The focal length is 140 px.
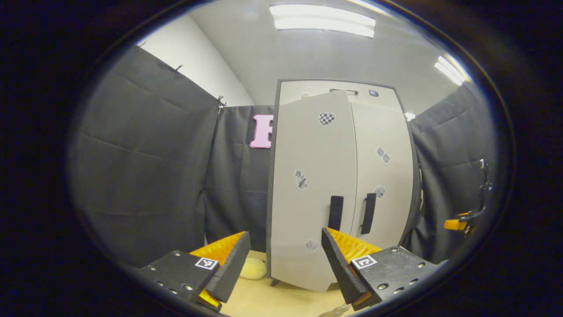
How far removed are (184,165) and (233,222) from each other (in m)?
0.542

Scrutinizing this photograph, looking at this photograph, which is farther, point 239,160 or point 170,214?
point 239,160

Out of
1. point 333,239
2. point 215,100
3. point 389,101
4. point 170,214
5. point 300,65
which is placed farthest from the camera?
point 300,65

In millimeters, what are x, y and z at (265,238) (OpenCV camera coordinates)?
(-106, 576, 787)

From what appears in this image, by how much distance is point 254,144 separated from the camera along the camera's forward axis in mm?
973

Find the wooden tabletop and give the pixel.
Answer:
[281,304]

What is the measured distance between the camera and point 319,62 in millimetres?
1432

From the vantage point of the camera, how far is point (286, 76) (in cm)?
183.4

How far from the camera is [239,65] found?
159.1 cm

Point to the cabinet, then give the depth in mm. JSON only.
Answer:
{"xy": [338, 185], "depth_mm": 285}

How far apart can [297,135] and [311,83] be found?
0.211 metres

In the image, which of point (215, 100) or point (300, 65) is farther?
point (300, 65)

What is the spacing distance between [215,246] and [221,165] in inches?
36.13

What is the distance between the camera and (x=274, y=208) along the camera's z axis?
0.328 meters

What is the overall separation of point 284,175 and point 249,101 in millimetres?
2483

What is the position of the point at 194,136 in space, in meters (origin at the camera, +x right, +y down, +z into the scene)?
(-0.633, -0.203, 0.876)

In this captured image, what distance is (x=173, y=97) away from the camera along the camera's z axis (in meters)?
0.634

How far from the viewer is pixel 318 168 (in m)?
0.309

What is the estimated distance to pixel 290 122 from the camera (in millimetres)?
358
